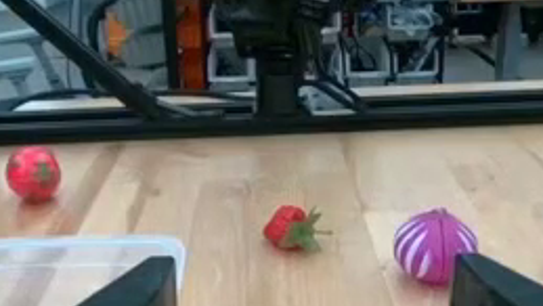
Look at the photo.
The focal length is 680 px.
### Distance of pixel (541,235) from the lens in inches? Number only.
20.3

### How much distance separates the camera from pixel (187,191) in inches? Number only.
24.5

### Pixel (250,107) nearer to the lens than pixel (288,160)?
No.

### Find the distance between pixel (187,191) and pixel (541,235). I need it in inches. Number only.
11.8

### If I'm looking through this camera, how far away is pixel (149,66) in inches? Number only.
108.6

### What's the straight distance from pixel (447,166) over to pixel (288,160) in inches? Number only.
6.1

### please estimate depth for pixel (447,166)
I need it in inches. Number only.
25.8

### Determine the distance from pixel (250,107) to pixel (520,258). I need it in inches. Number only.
15.7

